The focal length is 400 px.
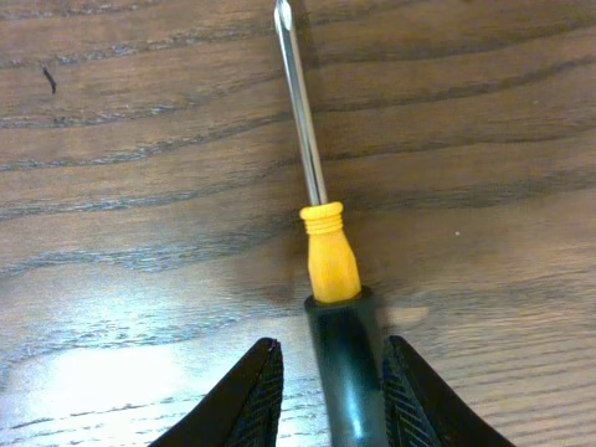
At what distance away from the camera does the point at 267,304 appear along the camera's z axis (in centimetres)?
11.2

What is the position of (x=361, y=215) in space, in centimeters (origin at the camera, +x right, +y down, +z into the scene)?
(1.7, -0.2, 10.8)

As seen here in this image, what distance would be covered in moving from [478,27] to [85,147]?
10.6 centimetres

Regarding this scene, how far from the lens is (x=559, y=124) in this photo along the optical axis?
10.4 centimetres

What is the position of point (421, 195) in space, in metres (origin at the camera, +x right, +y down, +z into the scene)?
(0.034, -0.008, 0.107)

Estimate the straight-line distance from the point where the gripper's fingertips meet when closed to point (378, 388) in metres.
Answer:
0.018

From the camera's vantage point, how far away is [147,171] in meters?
0.107

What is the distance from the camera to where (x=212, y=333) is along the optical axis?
4.48 inches

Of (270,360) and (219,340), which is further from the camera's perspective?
(219,340)

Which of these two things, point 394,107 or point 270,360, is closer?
point 270,360

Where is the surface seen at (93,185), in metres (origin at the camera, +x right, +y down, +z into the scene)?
(-0.053, -0.010, 0.108)

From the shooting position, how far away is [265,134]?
0.105 m

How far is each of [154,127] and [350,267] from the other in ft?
0.203

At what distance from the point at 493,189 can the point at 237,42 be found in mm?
78

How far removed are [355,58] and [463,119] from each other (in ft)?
0.107

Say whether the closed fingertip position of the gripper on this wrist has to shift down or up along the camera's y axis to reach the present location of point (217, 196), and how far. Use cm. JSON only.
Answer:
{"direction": "up", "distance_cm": 4.1}

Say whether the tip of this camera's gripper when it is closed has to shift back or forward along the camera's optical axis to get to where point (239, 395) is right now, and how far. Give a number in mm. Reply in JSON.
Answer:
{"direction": "back", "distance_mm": 29}

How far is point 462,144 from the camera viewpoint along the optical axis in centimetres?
10.5

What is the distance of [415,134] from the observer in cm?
10.5

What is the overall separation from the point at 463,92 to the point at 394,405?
7.9 cm

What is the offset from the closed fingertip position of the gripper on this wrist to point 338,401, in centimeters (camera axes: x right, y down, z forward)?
(0.4, 1.1, 0.8)

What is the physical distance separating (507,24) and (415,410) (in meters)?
0.097

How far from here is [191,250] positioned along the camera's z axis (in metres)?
0.110

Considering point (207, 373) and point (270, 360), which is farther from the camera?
point (207, 373)

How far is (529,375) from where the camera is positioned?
115 millimetres
